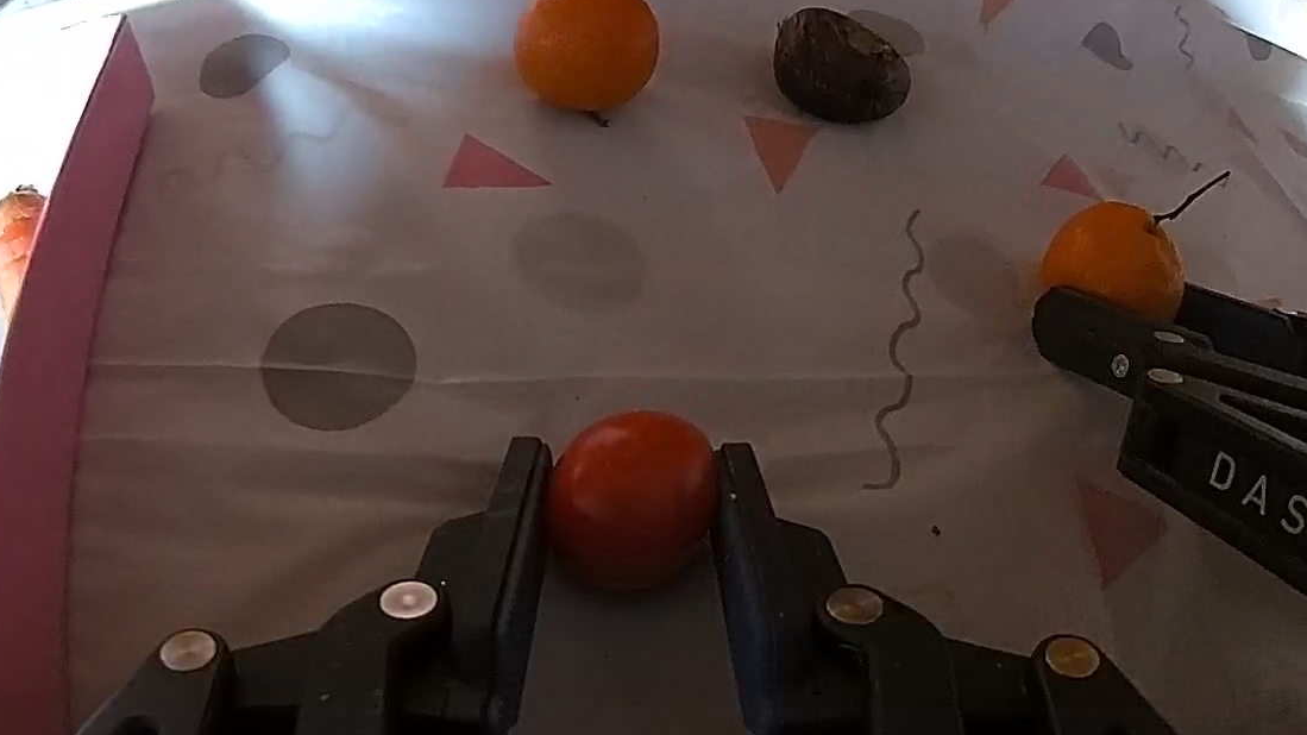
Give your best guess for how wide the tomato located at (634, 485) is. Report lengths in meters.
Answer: 0.025 m
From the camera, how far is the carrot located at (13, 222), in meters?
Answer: 0.120 m
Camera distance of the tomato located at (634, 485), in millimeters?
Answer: 102 mm
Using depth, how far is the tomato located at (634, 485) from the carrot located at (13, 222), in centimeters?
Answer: 14.5 cm
